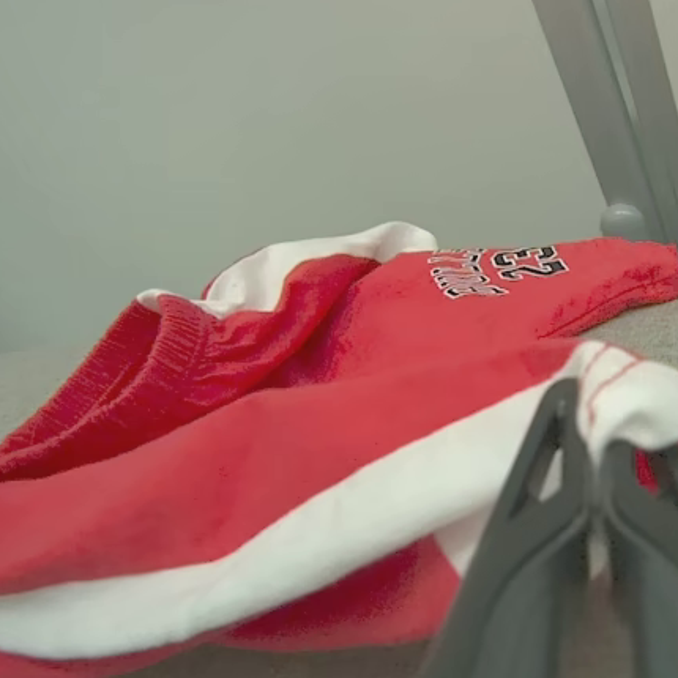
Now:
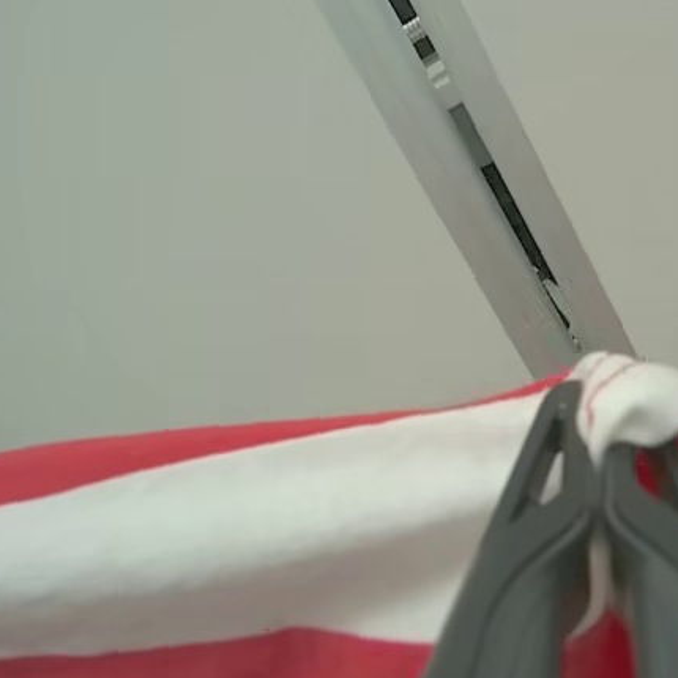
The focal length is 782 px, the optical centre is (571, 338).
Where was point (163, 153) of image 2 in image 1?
out of view
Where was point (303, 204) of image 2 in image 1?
out of view
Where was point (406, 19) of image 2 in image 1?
out of view
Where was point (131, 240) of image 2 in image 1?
out of view
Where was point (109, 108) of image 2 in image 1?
out of view
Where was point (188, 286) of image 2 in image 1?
out of view
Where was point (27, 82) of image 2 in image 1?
out of view
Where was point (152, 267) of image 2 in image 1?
out of view
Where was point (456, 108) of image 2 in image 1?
out of view
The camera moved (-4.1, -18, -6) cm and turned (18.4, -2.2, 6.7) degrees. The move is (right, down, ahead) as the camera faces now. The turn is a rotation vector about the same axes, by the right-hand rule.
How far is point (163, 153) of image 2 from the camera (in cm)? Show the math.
Same point in image 1: out of view, so can't triangulate
Estimated depth ≈ 57.6 cm
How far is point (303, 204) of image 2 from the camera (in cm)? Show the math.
Same point in image 1: out of view, so can't triangulate
Estimated depth ≈ 56.4 cm
